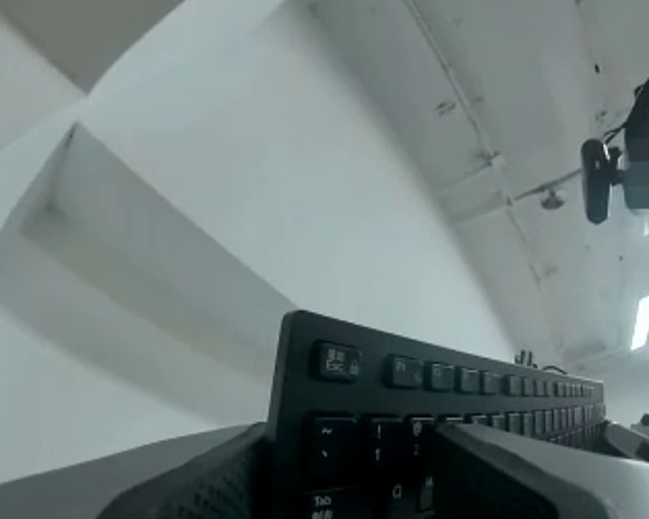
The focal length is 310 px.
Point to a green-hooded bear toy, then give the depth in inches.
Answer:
There isn't a green-hooded bear toy in this view.
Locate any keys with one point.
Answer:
(356, 511)
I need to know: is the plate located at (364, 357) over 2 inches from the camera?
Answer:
I'd need a view that shows the plate, and this one doesn't.
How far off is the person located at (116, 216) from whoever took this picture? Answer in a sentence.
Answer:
No person in view, so I can't say.
